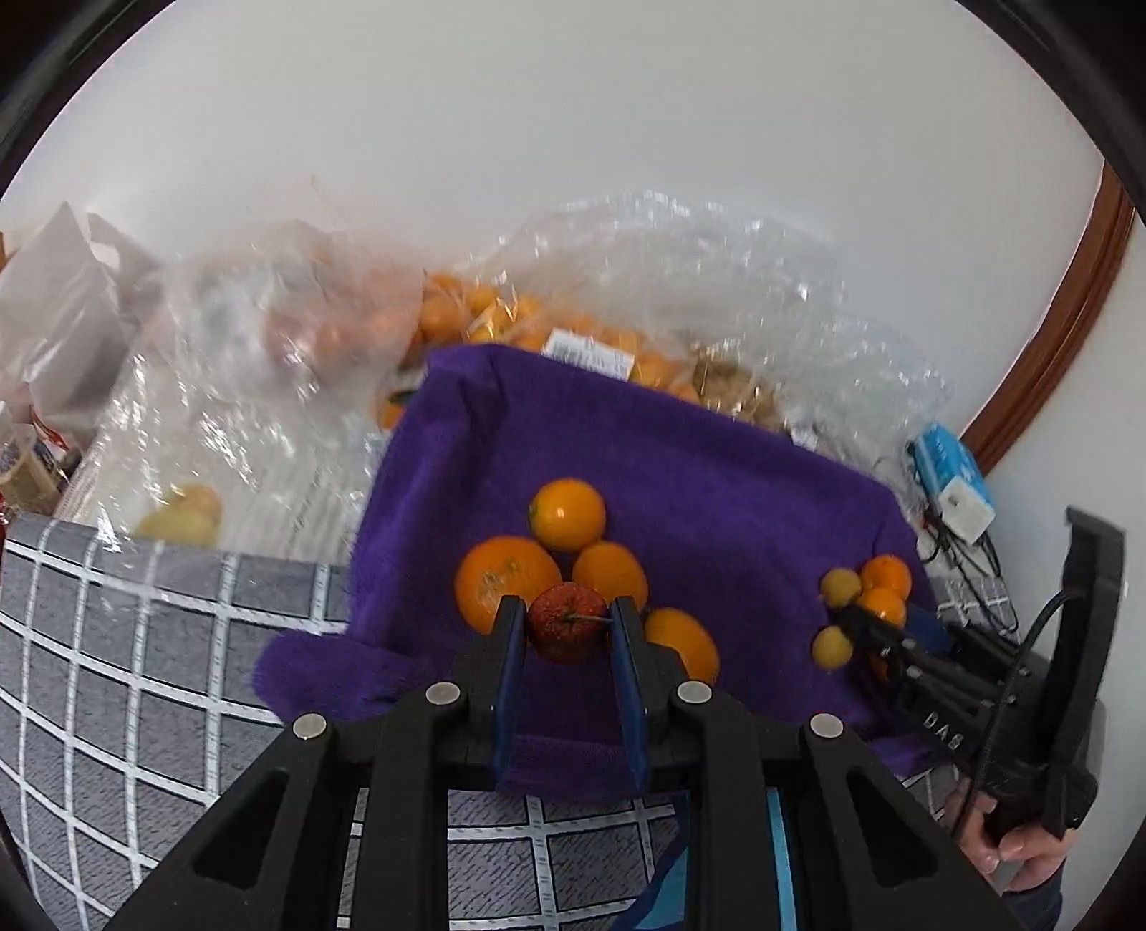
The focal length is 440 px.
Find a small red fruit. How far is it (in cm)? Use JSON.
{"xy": [563, 625], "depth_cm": 11.2}
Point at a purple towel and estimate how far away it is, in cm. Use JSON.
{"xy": [734, 521], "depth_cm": 25.7}
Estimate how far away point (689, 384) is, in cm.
30.1
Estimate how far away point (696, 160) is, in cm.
25.8
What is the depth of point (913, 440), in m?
0.469
